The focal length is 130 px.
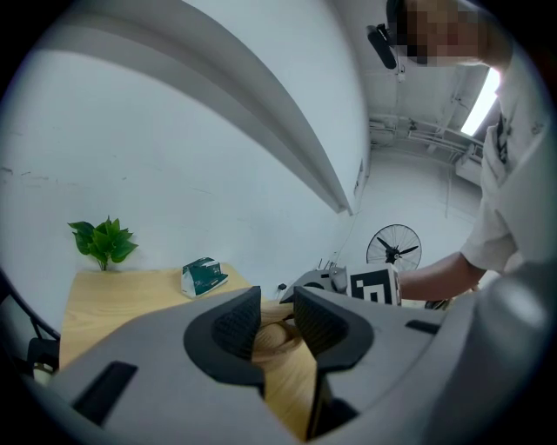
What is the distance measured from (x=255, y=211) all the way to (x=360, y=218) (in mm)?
2481

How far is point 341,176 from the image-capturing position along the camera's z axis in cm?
108.5

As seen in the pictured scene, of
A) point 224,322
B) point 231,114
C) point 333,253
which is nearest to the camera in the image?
point 224,322

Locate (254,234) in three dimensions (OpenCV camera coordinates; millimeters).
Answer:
(-137, 62, 722)

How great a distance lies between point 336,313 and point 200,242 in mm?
555

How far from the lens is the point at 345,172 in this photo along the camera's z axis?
1188mm

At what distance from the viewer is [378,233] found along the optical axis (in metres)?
1.492

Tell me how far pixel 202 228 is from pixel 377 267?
54.6 centimetres

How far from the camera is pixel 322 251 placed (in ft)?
6.631

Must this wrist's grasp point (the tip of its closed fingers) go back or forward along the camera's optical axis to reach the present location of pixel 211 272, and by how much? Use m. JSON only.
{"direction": "forward", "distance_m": 0.320}

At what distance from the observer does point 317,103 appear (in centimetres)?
50.7

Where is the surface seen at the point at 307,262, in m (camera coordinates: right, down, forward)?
(0.359, 0.494, 1.601)

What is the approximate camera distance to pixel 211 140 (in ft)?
1.279

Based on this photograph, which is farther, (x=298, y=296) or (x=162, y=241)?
(x=162, y=241)

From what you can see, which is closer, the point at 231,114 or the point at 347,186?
the point at 231,114

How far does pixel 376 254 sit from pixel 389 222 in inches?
43.39

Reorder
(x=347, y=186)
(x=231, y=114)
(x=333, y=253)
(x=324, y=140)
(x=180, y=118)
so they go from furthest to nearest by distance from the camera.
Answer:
(x=333, y=253) → (x=347, y=186) → (x=324, y=140) → (x=231, y=114) → (x=180, y=118)

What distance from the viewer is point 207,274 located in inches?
15.97

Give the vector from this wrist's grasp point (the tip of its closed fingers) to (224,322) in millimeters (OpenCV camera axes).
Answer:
(-41, 7, -45)

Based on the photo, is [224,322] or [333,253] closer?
[224,322]

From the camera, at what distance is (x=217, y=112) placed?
36.1 centimetres

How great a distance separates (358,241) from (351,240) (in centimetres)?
13.8

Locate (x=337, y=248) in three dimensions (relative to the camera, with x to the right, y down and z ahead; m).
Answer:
(1.173, 0.509, 2.508)

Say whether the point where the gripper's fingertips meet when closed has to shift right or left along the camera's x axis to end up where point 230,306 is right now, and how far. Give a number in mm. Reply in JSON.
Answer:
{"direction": "left", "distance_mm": 40}

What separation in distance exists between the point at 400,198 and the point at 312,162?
2426 millimetres

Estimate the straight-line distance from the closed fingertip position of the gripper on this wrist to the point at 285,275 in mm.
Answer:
1207

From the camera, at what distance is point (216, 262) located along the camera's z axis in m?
0.475
